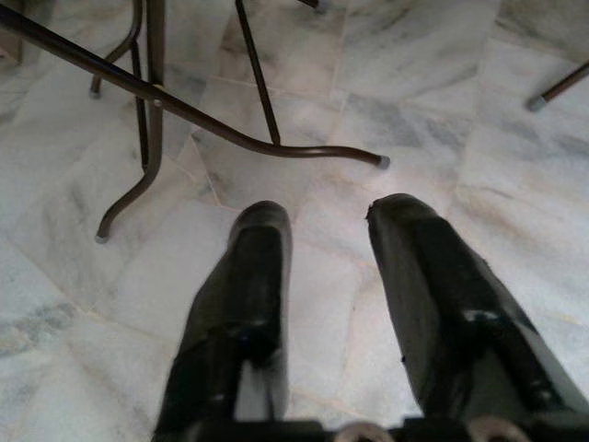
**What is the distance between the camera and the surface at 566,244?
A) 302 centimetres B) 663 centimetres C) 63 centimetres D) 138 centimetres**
C

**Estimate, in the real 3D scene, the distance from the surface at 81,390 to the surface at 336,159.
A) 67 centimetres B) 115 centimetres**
A

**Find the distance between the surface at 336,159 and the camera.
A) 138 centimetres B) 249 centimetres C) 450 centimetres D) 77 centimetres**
D

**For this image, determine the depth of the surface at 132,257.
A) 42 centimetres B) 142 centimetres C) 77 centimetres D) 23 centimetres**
C

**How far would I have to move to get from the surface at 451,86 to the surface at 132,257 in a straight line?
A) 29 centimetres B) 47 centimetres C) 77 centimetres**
C

